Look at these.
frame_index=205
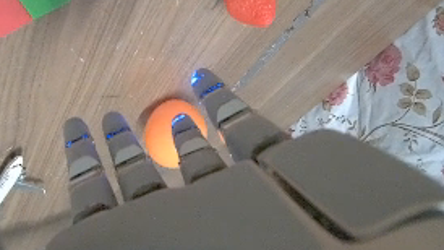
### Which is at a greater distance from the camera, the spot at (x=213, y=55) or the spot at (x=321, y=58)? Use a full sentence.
Between the spot at (x=213, y=55) and the spot at (x=321, y=58), the object deeper in the scene is the spot at (x=321, y=58).

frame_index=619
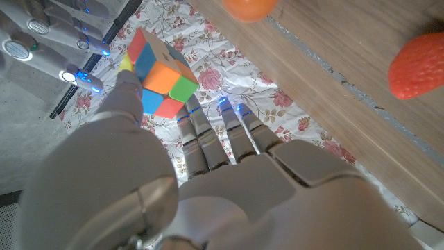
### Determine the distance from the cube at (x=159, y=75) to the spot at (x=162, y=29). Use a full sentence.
The real-world distance between the cube at (x=159, y=75) and the spot at (x=162, y=29) is approximately 27 inches.

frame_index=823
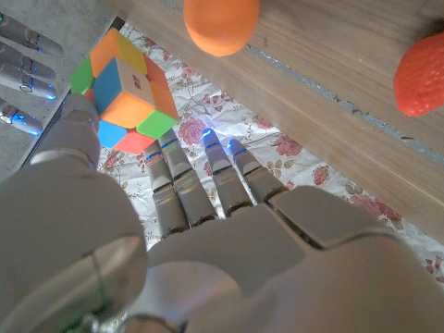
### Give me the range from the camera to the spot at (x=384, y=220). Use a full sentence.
Looking through the camera, the spot at (x=384, y=220) is about 19 inches away.

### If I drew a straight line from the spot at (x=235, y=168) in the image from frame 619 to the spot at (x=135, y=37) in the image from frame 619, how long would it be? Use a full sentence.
The spot at (x=235, y=168) in the image from frame 619 and the spot at (x=135, y=37) in the image from frame 619 sit about 5 inches from each other.

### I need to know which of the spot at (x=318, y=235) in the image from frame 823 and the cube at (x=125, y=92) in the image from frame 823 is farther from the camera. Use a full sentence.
Comparing the spot at (x=318, y=235) in the image from frame 823 with the cube at (x=125, y=92) in the image from frame 823, the object at greater depth is the cube at (x=125, y=92) in the image from frame 823.

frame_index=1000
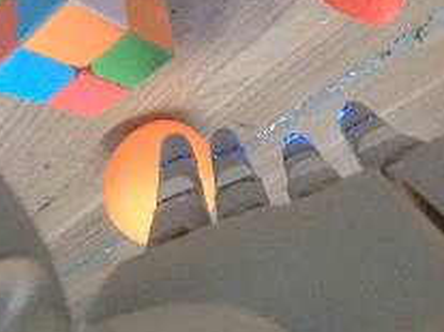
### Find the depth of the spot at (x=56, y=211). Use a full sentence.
The distance between the lens and the spot at (x=56, y=211) is 17 inches.

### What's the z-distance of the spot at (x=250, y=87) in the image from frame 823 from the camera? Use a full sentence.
The camera sees the spot at (x=250, y=87) in the image from frame 823 at a depth of 18 inches.

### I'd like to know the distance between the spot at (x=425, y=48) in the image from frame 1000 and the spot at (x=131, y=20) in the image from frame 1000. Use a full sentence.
The spot at (x=425, y=48) in the image from frame 1000 and the spot at (x=131, y=20) in the image from frame 1000 sit about 10 inches from each other.

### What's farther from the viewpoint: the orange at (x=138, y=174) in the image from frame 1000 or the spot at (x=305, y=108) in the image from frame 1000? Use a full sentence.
Comparing the orange at (x=138, y=174) in the image from frame 1000 with the spot at (x=305, y=108) in the image from frame 1000, the object at greater depth is the spot at (x=305, y=108) in the image from frame 1000.

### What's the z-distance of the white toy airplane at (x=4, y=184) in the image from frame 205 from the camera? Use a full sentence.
The depth at the white toy airplane at (x=4, y=184) in the image from frame 205 is 15 inches.

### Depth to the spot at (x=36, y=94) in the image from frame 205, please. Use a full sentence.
The range from the camera to the spot at (x=36, y=94) in the image from frame 205 is 12 inches.

